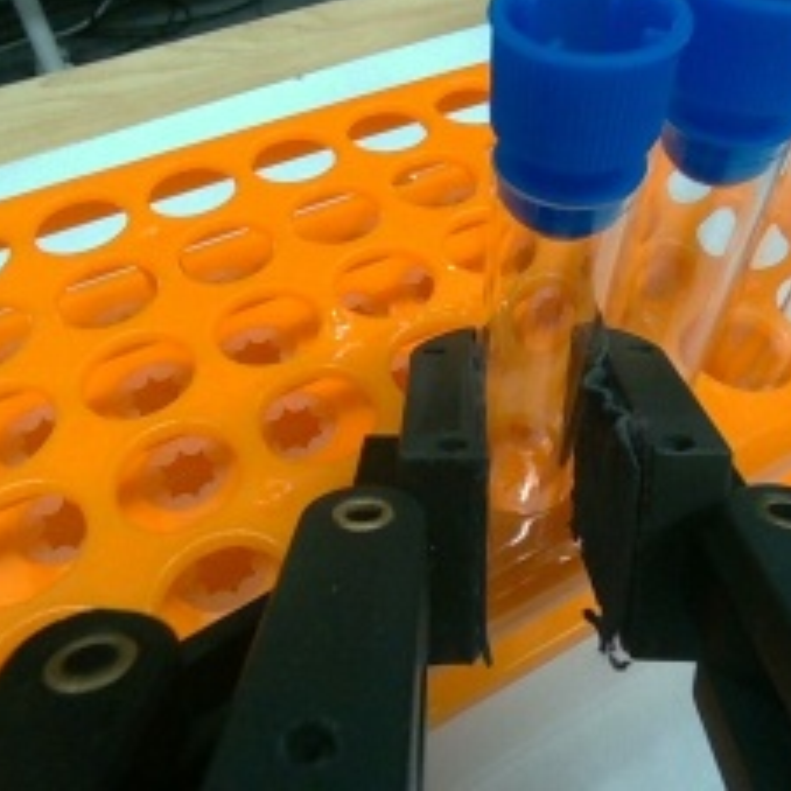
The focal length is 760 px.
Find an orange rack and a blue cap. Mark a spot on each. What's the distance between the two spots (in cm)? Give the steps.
Orange rack: pixel (54, 390), depth ≈ 12.2 cm
Blue cap: pixel (589, 26), depth ≈ 5.8 cm
Gap across the image ≈ 8.1 cm
Depth gap = 12.2 - 5.8 = 6.4 cm
Distance = √(gap across the image² + depth gap²) = √(8.1² + 6.4²) = 10.3 cm
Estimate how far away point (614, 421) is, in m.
0.078
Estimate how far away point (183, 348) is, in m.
0.129
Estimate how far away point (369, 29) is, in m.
0.351
